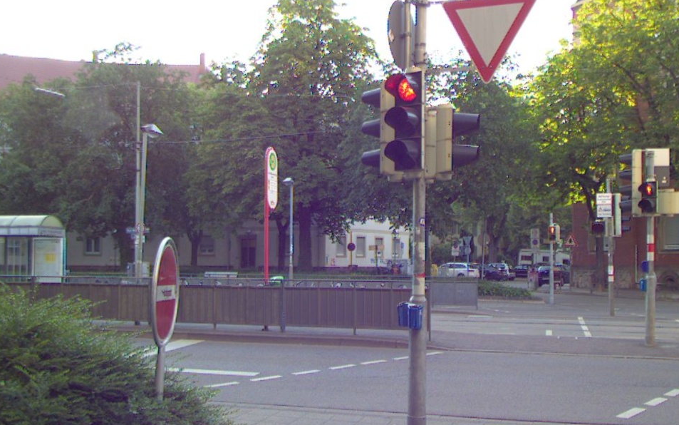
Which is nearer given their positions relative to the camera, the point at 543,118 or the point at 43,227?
the point at 43,227

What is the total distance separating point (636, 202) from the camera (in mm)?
12351

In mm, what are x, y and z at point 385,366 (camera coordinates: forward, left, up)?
(9841, -656, -2096)

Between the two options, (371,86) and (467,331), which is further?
(467,331)

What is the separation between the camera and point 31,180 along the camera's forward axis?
3829 centimetres

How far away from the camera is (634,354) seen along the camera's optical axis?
10883 mm

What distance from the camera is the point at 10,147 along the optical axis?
159 ft

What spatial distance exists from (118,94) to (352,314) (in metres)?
30.5

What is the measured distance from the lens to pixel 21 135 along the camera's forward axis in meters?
43.1

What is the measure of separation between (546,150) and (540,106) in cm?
411

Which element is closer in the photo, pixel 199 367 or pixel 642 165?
pixel 199 367

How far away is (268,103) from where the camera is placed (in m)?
36.7

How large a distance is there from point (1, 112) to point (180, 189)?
17.2 meters

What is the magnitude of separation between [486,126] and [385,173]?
23927 millimetres

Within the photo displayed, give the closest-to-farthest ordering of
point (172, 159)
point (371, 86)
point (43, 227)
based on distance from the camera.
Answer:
point (371, 86) → point (43, 227) → point (172, 159)

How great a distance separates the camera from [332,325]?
13816mm

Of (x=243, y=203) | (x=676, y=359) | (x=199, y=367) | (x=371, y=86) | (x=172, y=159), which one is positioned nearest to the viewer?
(x=371, y=86)

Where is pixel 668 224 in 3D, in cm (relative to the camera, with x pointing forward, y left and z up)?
(3822, -1790, -68)

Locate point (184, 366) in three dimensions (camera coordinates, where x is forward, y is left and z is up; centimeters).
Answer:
(980, 219, -208)

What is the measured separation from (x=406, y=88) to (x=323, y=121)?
30.7 meters

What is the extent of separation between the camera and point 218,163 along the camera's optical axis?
121 ft

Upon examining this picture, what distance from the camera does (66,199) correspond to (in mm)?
38492

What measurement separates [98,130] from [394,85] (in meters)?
36.6
